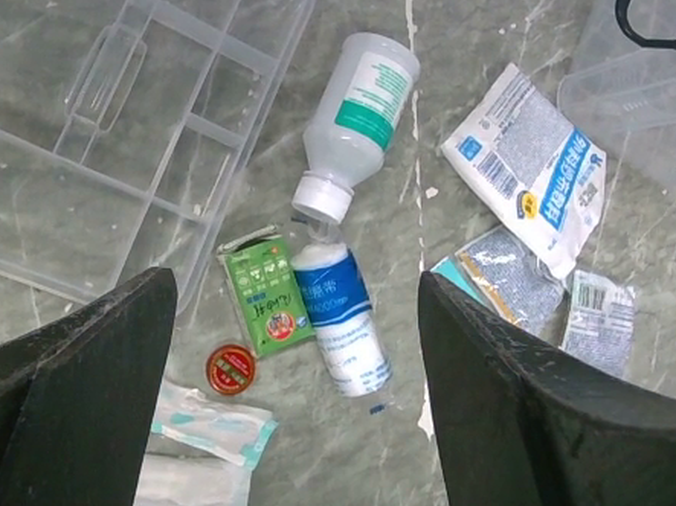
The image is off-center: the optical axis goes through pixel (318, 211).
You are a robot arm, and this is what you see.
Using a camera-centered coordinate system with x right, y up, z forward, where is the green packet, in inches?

(-1.1, -1.5, 12.2)

